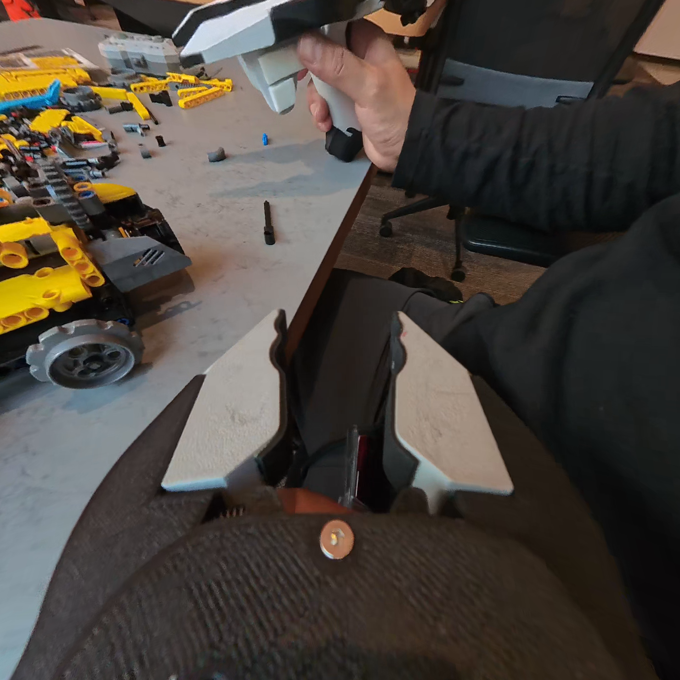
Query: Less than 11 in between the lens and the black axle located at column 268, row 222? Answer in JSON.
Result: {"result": true}
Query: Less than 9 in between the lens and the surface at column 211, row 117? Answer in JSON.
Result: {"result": false}
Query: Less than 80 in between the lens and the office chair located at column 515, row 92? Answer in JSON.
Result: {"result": true}
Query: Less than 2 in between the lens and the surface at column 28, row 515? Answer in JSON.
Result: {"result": false}
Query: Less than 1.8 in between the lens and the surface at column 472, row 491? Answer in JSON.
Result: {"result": false}
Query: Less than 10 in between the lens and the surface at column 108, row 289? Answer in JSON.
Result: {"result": true}
